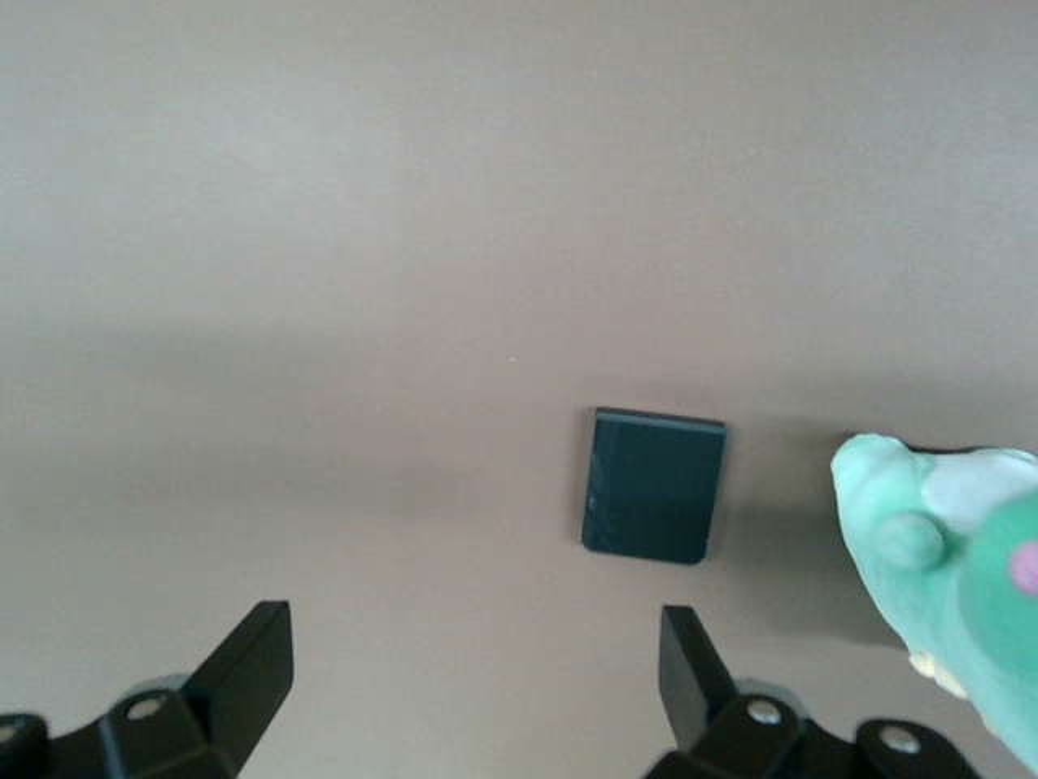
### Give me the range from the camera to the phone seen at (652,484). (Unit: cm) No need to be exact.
35 centimetres

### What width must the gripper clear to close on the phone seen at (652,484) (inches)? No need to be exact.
3 inches

